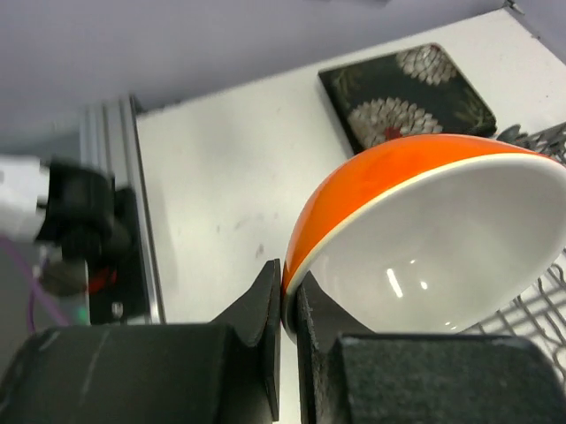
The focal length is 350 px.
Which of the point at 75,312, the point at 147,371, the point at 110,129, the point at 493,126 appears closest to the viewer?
the point at 147,371

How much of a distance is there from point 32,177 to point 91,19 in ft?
0.94

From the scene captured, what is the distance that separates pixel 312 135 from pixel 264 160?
8.4 cm

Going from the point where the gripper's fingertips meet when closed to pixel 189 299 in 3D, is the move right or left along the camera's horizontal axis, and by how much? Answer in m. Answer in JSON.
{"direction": "left", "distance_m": 0.124}

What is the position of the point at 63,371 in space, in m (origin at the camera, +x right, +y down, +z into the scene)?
(-0.021, 0.014, 0.032)

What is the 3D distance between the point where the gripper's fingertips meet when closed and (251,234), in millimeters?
321

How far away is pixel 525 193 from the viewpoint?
0.414 ft

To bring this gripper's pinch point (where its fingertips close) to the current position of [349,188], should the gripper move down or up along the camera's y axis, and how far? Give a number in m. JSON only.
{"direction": "up", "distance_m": 0.027}

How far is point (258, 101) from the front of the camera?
58.0cm

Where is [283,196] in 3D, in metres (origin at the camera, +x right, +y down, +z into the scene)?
(-0.009, -0.029, 0.490)

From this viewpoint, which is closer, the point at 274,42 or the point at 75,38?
the point at 75,38

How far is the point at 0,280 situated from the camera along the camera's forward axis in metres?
0.48

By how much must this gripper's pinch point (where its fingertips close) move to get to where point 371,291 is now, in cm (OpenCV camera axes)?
(4.2, 1.9, 2.2)

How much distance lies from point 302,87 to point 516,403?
0.60m

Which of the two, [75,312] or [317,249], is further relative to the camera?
[75,312]

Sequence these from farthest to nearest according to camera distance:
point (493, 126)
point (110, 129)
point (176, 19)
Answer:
point (110, 129) > point (176, 19) > point (493, 126)

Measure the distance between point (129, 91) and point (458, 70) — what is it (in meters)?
0.54

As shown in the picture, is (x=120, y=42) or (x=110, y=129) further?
(x=110, y=129)

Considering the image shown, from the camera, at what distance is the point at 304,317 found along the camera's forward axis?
0.09 m

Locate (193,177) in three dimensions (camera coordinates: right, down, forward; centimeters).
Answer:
(-14.4, -5.9, 51.8)

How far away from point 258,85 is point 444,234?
50.7 centimetres

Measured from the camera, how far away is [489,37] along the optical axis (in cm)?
60.5

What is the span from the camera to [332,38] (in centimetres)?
62.8

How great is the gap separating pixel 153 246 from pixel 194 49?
32.9 cm

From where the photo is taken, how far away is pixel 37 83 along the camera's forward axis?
53.3 cm

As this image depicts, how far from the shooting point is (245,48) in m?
0.59

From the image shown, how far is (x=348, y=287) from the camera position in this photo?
16.7cm
